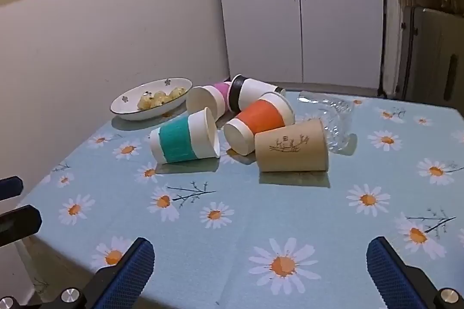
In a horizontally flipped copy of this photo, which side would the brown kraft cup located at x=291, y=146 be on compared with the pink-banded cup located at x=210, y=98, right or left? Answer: left
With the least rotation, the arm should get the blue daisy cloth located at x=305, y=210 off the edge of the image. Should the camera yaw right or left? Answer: left
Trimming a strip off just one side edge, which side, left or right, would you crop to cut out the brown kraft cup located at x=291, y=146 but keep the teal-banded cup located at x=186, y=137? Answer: right
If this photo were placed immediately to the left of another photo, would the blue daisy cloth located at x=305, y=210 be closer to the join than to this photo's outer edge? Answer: yes
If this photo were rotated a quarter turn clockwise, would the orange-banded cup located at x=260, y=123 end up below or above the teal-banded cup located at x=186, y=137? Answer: below
